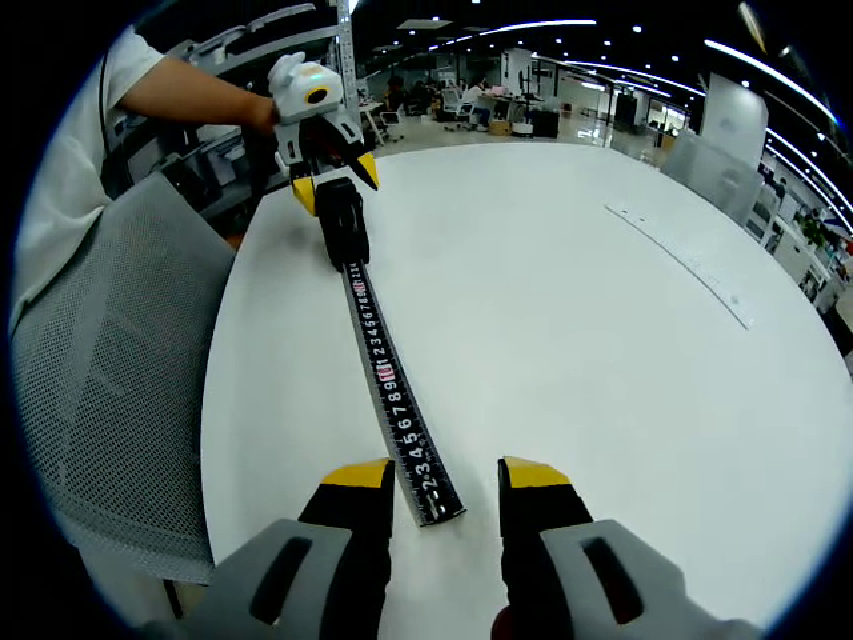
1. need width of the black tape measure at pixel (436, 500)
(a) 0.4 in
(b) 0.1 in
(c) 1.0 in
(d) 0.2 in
c
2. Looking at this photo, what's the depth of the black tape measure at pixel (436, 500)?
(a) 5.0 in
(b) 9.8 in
a
